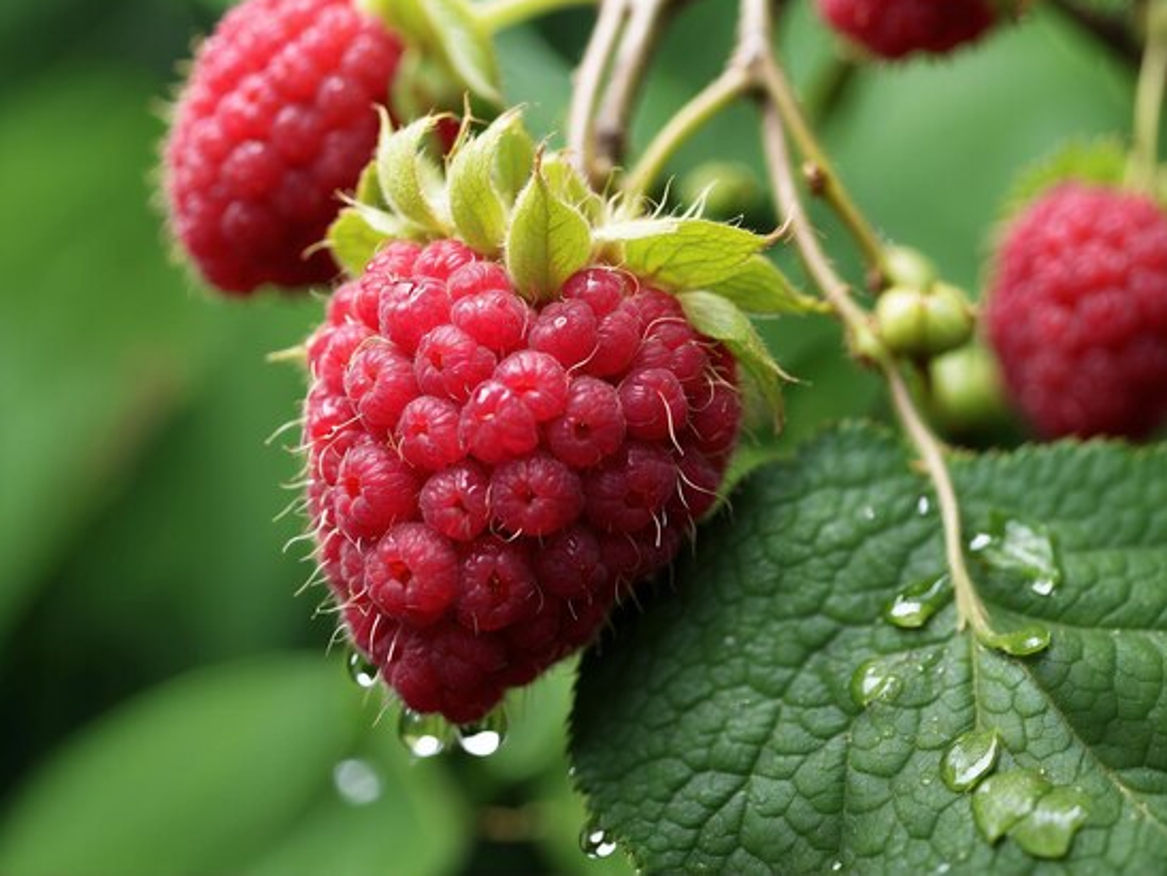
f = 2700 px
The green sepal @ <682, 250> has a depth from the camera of 14.1 centimetres.
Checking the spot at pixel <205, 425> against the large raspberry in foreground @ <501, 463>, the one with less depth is the large raspberry in foreground @ <501, 463>.
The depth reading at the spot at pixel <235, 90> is 16.0 centimetres.
